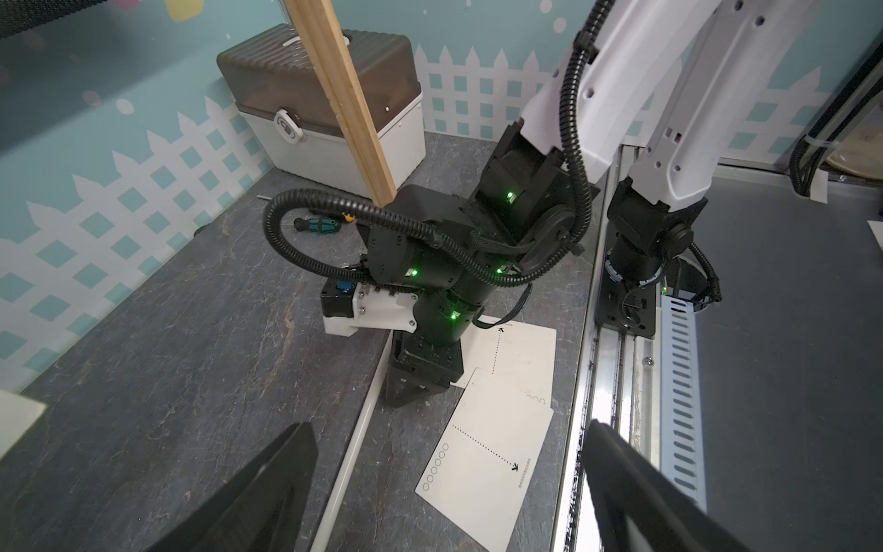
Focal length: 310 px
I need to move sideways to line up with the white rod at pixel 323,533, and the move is 12.2 cm to the left.
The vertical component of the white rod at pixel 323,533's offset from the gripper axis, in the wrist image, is 27.1 cm down.
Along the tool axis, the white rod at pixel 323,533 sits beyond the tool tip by 10.0 cm.
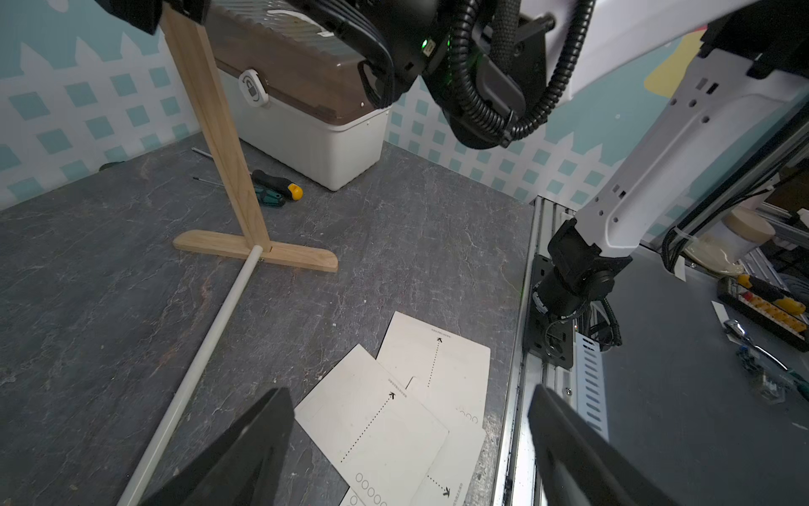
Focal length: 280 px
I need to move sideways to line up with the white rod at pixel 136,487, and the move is 22.7 cm to the left.
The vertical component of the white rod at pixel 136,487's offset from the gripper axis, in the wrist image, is 18.7 cm down.
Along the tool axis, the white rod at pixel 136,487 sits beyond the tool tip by 6.3 cm.
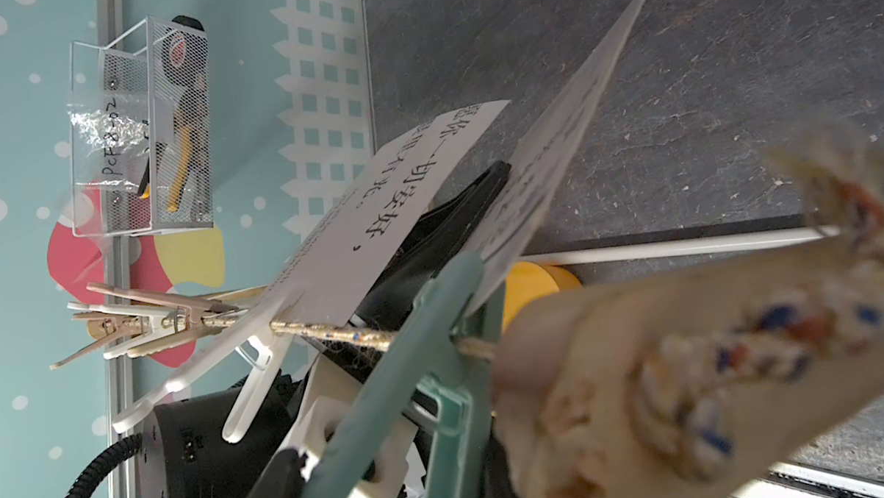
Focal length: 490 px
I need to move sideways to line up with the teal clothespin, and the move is 0.6 cm to the right.
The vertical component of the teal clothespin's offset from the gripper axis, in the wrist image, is 2.1 cm up.
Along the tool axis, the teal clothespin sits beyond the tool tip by 0.9 cm.
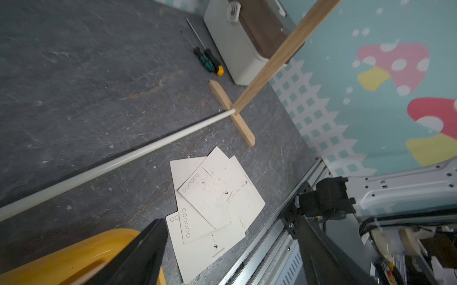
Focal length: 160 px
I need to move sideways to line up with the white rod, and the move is 18.6 cm to the left.
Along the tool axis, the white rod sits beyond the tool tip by 14.1 cm.
